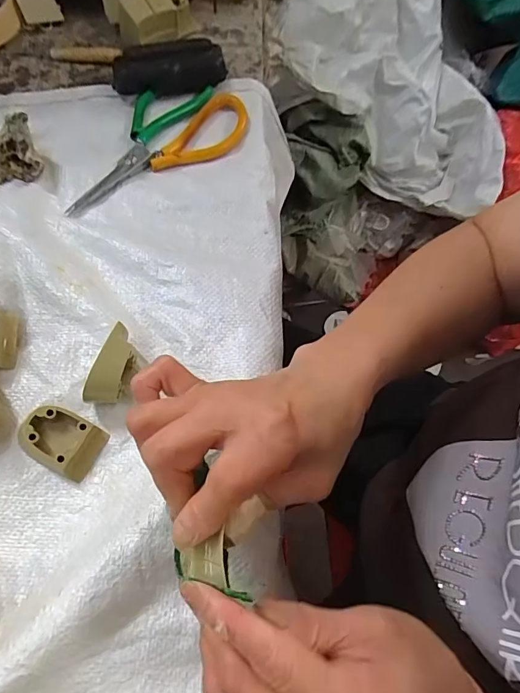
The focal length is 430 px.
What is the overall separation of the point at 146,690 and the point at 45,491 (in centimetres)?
13.7

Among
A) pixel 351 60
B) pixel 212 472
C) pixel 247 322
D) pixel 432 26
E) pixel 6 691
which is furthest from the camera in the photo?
pixel 432 26

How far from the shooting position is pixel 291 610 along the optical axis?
16.5 cm

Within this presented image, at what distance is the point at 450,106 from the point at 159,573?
1165 mm

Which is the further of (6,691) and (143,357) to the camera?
(143,357)

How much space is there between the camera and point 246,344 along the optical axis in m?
0.320

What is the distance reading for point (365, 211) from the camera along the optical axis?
1125 mm

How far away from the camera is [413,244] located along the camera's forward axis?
1.176 metres

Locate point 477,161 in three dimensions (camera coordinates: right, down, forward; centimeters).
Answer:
(45.2, -37.6, 109.1)

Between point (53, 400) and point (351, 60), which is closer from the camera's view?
point (53, 400)

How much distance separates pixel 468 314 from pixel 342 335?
8.8 cm

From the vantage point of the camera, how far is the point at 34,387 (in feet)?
0.977

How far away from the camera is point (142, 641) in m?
0.218

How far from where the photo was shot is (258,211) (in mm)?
402

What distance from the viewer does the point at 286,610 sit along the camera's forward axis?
0.540 feet

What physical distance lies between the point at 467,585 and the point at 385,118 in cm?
94.6

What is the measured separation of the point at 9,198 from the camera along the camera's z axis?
0.370 metres

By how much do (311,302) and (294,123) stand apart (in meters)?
0.457

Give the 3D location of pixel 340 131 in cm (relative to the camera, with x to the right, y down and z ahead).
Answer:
(13.4, -38.0, 90.8)

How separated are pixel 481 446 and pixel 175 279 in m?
0.246

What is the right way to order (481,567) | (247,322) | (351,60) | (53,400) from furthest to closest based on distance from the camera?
(351,60) → (247,322) → (53,400) → (481,567)

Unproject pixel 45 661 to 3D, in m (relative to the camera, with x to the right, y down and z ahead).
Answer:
(-0.116, 0.170, 0.195)
